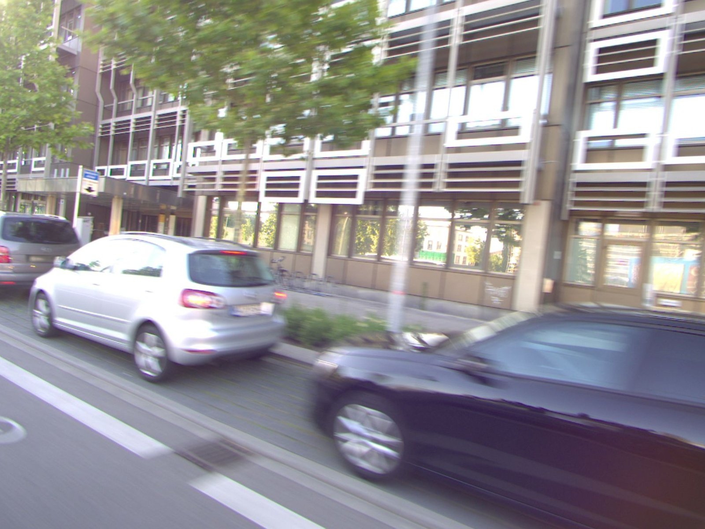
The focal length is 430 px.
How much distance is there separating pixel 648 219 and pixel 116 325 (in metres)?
13.7

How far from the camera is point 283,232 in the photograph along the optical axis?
1772 cm

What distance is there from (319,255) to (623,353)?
1398 cm

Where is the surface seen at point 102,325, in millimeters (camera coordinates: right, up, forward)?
(-3045, -712, 5341)

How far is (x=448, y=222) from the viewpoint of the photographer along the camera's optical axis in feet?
43.8

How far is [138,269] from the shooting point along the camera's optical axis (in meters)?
5.57

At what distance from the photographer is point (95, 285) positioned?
5408 mm

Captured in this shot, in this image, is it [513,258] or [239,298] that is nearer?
[239,298]

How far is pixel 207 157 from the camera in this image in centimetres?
2046

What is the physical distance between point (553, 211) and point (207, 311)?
10114 millimetres

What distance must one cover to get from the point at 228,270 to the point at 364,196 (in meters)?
10.5

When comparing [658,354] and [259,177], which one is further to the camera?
[259,177]

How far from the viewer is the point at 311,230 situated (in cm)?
1686

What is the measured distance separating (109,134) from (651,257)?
107ft

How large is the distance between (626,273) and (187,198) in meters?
19.7

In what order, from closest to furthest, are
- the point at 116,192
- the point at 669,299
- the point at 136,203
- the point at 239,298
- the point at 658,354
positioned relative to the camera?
1. the point at 658,354
2. the point at 239,298
3. the point at 669,299
4. the point at 116,192
5. the point at 136,203

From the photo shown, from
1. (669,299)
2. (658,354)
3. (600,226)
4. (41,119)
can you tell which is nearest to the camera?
(658,354)

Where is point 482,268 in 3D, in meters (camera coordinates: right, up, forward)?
(3.84, -0.11, 12.73)

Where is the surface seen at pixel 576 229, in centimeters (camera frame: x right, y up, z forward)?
(713, 106, 1372)

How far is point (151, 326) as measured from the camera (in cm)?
521

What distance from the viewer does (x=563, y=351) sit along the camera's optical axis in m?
3.90

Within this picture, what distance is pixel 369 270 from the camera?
14876mm

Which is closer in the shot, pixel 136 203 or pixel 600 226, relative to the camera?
pixel 600 226
